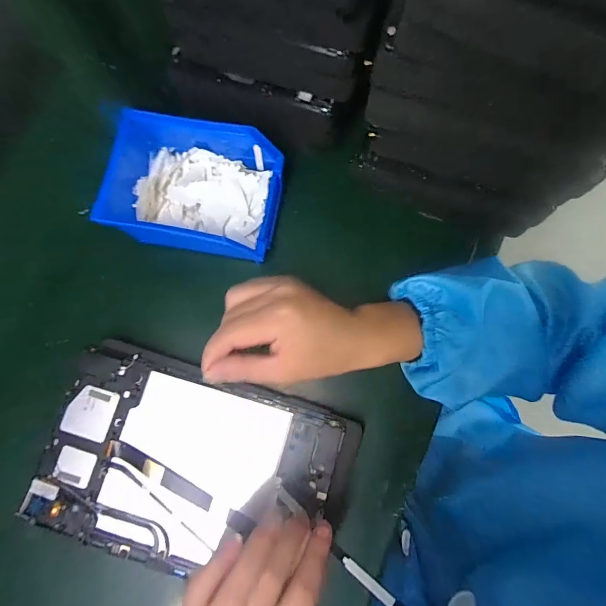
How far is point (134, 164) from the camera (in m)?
0.320
